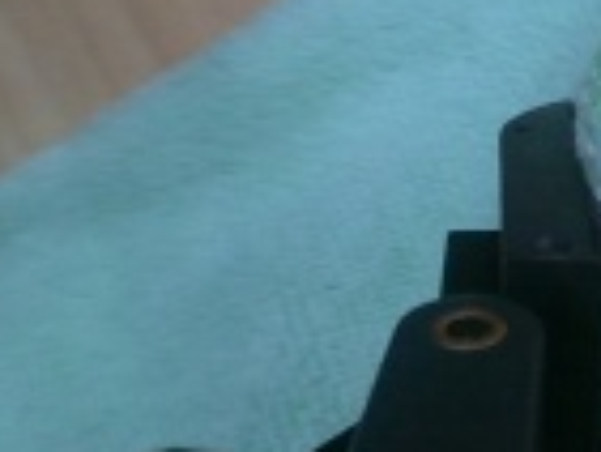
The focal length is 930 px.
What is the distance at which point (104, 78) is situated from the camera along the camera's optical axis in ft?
0.635

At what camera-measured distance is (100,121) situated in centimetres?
18.9

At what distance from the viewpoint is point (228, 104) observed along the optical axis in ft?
0.589

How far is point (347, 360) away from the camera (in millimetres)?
146

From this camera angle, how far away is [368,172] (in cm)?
16.5

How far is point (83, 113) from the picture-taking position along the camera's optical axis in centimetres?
19.2

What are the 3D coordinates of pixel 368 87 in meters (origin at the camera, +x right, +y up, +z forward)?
(0.013, 0.025, 0.171)

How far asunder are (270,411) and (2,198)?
0.073 metres

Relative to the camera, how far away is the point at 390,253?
6.10 inches

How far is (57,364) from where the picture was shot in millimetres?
170

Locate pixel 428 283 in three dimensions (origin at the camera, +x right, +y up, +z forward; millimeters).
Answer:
(21, -9, 149)

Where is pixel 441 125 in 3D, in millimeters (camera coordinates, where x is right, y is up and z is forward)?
(25, 18, 163)

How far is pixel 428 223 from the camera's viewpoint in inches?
6.14

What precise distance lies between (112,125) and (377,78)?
0.051m

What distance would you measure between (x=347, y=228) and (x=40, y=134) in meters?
0.068
